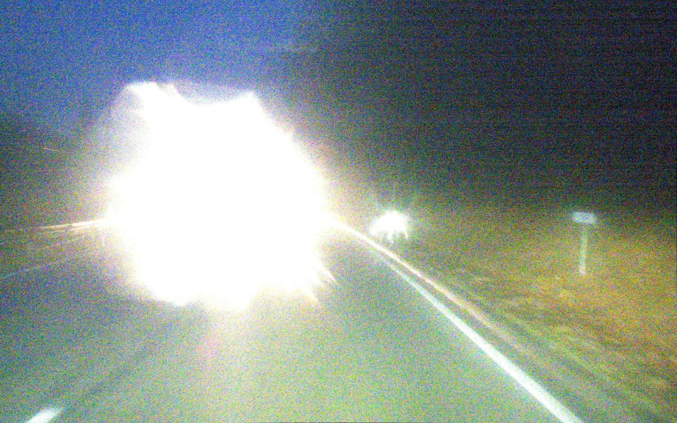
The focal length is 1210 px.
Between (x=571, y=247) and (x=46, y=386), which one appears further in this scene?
(x=571, y=247)

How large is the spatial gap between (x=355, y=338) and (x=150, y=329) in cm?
233

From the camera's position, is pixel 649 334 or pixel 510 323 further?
pixel 510 323

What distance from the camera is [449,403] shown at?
865cm

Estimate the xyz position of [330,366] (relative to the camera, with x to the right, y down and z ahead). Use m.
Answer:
(-0.05, 1.37, 10.47)

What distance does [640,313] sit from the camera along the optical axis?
1278 cm

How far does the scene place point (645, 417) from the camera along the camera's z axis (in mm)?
7794

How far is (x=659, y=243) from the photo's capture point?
15315mm

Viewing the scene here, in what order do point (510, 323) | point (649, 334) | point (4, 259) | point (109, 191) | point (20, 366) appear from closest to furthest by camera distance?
point (20, 366), point (649, 334), point (510, 323), point (4, 259), point (109, 191)

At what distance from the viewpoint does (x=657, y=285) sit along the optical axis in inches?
535

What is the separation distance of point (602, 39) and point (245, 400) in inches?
881

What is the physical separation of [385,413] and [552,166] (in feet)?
89.3

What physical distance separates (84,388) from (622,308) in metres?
6.83

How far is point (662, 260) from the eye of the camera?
1468cm

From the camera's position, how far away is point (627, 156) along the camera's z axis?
86.8 feet

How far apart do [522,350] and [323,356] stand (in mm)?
2238

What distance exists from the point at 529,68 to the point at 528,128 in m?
2.65

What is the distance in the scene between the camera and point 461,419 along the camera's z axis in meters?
8.09

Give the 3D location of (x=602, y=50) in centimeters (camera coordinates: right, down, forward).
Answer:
(613, -358, 2784)

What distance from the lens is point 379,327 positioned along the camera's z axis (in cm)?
1377

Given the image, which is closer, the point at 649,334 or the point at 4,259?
the point at 649,334

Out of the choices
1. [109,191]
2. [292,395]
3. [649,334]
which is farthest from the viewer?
[109,191]

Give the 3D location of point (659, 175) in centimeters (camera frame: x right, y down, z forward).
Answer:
(589, -58, 2204)
